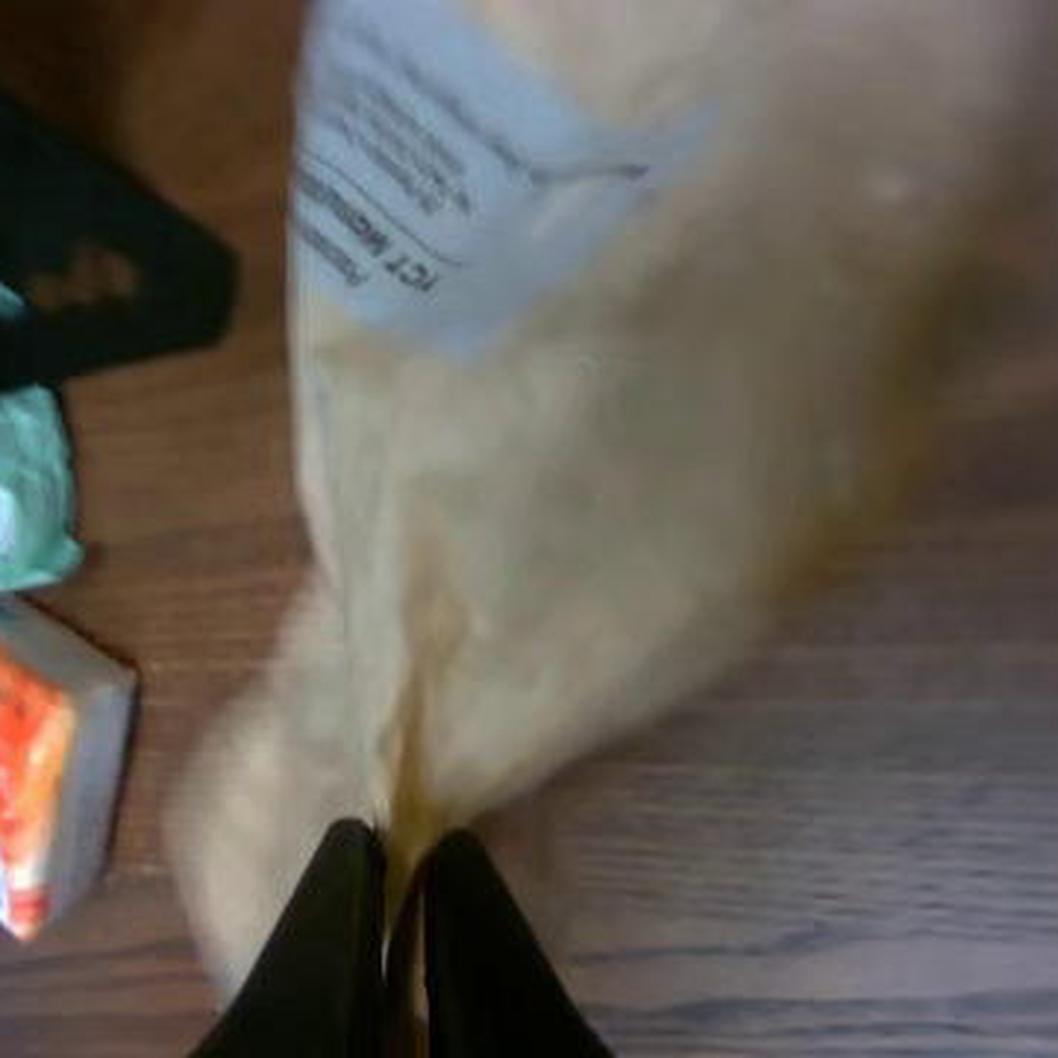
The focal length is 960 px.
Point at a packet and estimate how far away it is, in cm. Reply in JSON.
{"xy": [22, 715], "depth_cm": 22.2}
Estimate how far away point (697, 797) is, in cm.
17.6
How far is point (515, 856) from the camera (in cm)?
19.7
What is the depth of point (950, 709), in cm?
15.3
